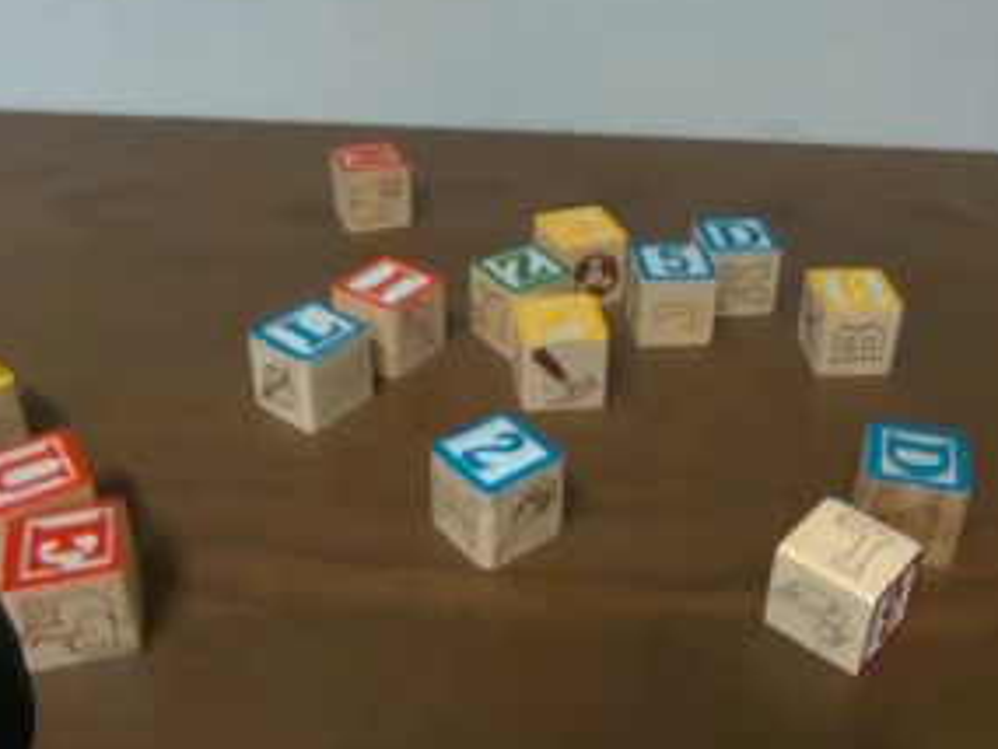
The width of the block at x=838, y=589 is 3.9cm.
The camera is separated from the blue-bordered cube at x=309, y=344 by 38.2cm.
A grasp on the blue-bordered cube at x=309, y=344 requires a jaw opening of about 4.4cm.
